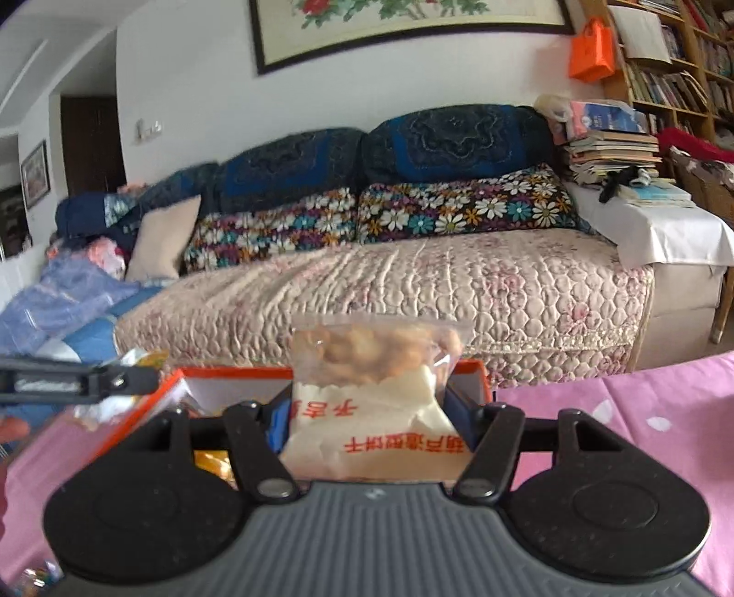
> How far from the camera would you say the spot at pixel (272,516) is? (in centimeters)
Estimated at 4.8 cm.
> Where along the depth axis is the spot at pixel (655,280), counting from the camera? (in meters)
0.607 m from the camera.
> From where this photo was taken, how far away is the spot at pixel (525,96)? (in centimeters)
Approximately 129.4 cm.
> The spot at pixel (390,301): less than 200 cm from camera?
yes
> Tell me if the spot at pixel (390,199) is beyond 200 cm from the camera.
no
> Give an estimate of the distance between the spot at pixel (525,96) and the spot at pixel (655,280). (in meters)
I get 1.157 m.
